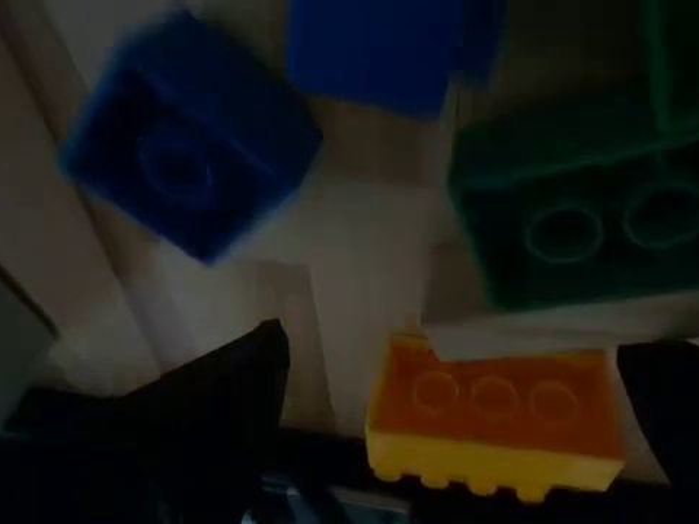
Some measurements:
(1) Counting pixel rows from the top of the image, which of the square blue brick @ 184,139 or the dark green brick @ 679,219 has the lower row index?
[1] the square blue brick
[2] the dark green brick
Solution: 1
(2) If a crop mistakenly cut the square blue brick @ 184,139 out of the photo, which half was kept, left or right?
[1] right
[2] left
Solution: 1
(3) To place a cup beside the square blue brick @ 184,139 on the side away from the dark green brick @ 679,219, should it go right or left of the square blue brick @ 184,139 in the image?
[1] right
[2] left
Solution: 2
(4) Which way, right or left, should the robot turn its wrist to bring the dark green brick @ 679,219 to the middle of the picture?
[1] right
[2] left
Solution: 1
